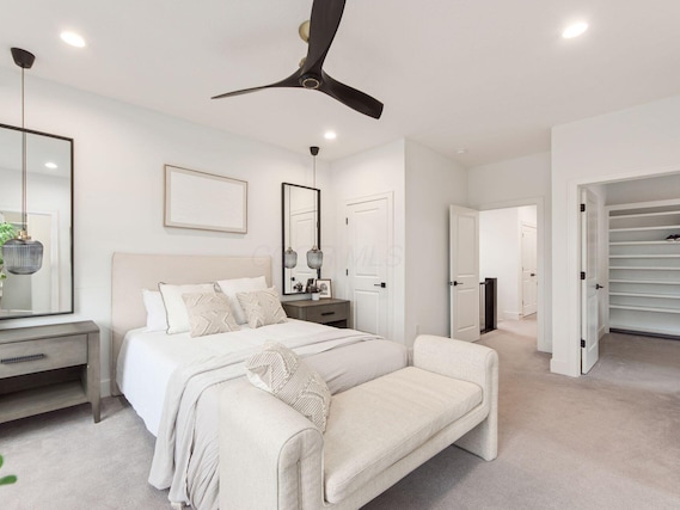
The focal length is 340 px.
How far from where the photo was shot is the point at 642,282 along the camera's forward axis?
543 centimetres

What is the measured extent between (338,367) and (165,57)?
2.42 m

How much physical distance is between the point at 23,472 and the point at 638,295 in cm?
738

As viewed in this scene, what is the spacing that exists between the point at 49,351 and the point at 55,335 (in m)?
0.12

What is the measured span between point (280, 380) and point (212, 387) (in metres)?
0.41

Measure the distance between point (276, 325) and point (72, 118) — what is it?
2.42 m

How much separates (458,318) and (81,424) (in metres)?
4.14

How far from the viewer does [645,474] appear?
199 centimetres

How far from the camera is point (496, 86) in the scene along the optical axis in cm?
284

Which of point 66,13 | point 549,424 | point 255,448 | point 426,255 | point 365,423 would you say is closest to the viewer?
point 255,448

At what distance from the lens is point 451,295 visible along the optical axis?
15.1 ft

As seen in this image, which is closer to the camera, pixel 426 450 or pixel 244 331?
pixel 426 450

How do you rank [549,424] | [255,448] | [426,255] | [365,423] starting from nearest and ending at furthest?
[255,448]
[365,423]
[549,424]
[426,255]

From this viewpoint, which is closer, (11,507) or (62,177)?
(11,507)

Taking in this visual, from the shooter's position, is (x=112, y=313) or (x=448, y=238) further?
(x=448, y=238)

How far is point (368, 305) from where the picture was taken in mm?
4331

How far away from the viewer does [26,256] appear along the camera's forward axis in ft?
7.78

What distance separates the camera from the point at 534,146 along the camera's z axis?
427cm

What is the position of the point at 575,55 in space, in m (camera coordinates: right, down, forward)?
(1.64, -1.39, 2.44)

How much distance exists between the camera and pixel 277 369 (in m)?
1.50

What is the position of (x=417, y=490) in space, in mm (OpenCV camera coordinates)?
(407, 1246, 1819)

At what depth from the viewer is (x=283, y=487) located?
1107mm

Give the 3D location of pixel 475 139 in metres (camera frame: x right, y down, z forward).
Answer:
(1.56, -1.35, 4.02)
